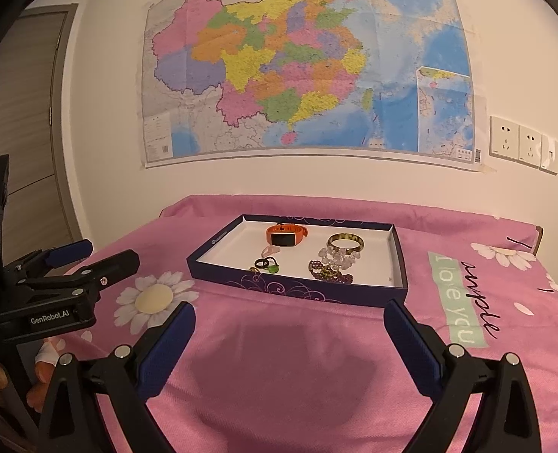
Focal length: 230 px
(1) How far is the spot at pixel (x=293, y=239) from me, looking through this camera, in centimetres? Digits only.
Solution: 39.0
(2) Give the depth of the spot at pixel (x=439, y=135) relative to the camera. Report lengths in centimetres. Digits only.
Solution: 36.5
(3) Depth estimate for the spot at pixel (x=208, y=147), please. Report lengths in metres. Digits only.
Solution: 0.566
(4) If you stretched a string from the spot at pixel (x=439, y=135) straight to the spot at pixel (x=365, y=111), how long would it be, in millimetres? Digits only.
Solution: 163
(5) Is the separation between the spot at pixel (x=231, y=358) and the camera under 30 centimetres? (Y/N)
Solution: Y
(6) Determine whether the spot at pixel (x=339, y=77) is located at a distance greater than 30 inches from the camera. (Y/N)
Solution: N
